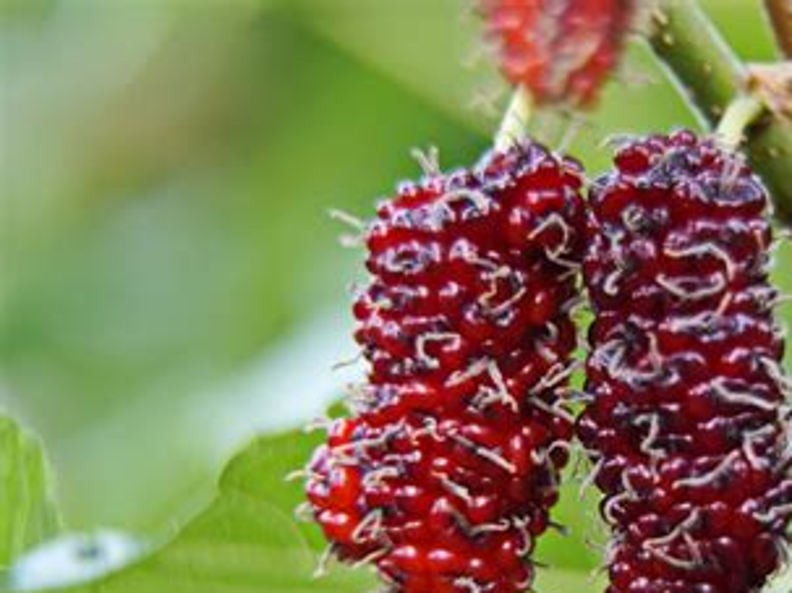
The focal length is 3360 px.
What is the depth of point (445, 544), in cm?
18.6
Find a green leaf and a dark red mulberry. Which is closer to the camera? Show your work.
Green leaf: at (241, 552), depth ≈ 22.9 cm
Dark red mulberry: at (688, 408), depth ≈ 18.5 cm
Compare the depths: 18.5 < 22.9
Closer to the camera: dark red mulberry
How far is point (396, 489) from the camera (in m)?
0.187
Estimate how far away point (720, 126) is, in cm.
18.7
